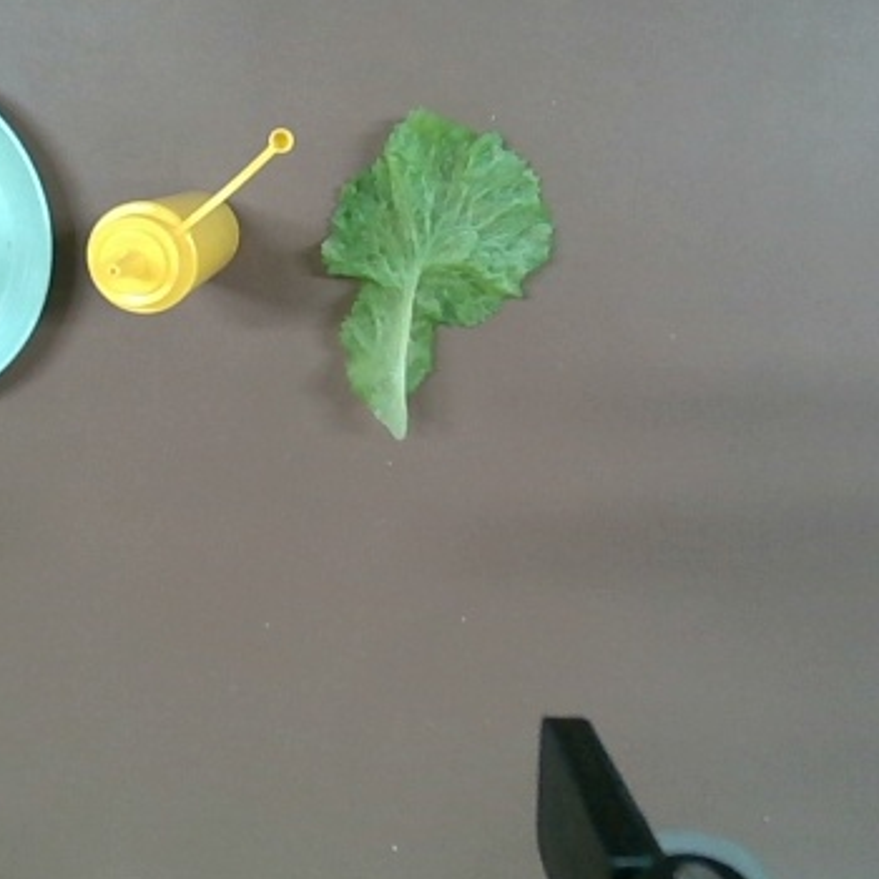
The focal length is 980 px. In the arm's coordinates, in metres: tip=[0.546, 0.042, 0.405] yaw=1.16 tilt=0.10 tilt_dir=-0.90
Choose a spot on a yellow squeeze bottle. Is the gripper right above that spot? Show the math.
Yellow squeeze bottle: pixel (156, 249)
Going straight down, the gripper lands at: (334, 348)
Offset right in the picture ≈ -0.067 m
Offset up in the picture ≈ 0.067 m
Picture right, in the arm's axes = (cos(yaw), sin(yaw)) = (cos(1.16), sin(1.16)) = (0.399, 0.917)
Picture up, in the arm's axes = (-sin(yaw), cos(yaw)) = (-0.917, 0.399)
Move = offset right × picture right + offset up × picture up = -0.067 × (0.399, 0.917) + 0.067 × (-0.917, 0.399) = (-0.088, -0.035) m
Goal = tip + move = (0.546, 0.042) + (-0.088, -0.035) = (0.458, 0.007) m
Length of the move = √((-0.088)² + (-0.035)²) = 0.095 m
Lined up (within 0.02 m)? 0.095 ≥ 0.02, so no
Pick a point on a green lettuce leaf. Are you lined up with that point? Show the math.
Green lettuce leaf: pixel (440, 232)
Going straight down, the gripper lands at: (334, 348)
Offset right in the picture ≈ 0.059 m
Offset up in the picture ≈ 0.067 m
Picture right, in the arm's axes = (cos(yaw), sin(yaw)) = (cos(1.16), sin(1.16)) = (0.399, 0.917)
Picture up, in the arm's axes = (-sin(yaw), cos(yaw)) = (-0.917, 0.399)
Move = offset right × picture right + offset up × picture up = 0.059 × (0.399, 0.917) + 0.067 × (-0.917, 0.399) = (-0.038, 0.081) m
Goal = tip + move = (0.546, 0.042) + (-0.038, 0.081) = (0.508, 0.123) m
Length of the move = √((-0.038)² + 0.081²) = 0.089 m
Lined up (within 0.02 m)? 0.089 ≥ 0.02, so no
